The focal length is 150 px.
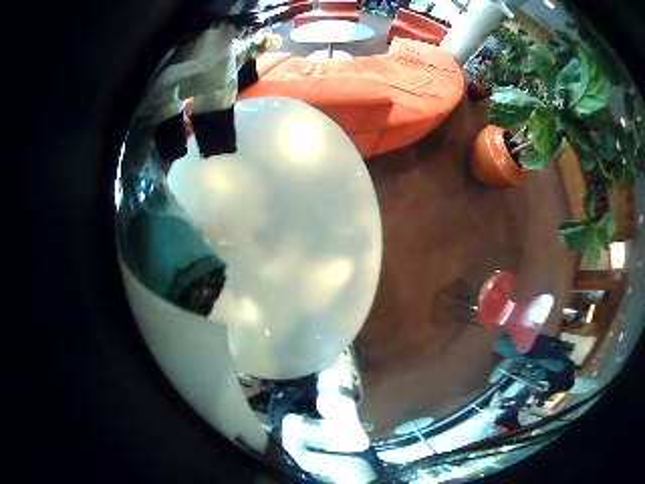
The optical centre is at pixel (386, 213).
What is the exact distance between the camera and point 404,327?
108.4 cm

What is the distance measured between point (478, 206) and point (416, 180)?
77.3cm

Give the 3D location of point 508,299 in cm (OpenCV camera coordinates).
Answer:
(101.1, 71.8, 92.3)

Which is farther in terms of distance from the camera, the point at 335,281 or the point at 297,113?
the point at 297,113

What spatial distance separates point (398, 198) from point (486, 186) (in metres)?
1.127

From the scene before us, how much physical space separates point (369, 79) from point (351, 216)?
0.751 meters

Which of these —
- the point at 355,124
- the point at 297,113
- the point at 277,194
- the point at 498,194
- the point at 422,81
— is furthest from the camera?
the point at 498,194

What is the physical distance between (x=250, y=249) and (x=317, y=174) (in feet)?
0.818

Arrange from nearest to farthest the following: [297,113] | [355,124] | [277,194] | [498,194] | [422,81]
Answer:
[277,194] < [297,113] < [355,124] < [422,81] < [498,194]

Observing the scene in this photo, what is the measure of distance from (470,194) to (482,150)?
0.472 meters

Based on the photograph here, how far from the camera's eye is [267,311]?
26.1cm

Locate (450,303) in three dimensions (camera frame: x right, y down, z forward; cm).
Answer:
(59.2, 84.9, 122.4)

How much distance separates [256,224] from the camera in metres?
0.291

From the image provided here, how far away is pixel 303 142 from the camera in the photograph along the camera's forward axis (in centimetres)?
35.2

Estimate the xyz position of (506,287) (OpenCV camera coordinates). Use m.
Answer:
(0.970, 0.603, 0.940)

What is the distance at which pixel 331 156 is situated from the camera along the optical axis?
0.369 meters

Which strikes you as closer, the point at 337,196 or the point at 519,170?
the point at 337,196

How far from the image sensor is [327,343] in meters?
0.288

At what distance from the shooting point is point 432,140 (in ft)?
4.687

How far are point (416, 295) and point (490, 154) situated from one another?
136.7 centimetres

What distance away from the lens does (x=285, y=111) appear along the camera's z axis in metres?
0.347

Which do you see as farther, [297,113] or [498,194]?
[498,194]

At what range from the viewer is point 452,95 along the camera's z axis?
1116mm
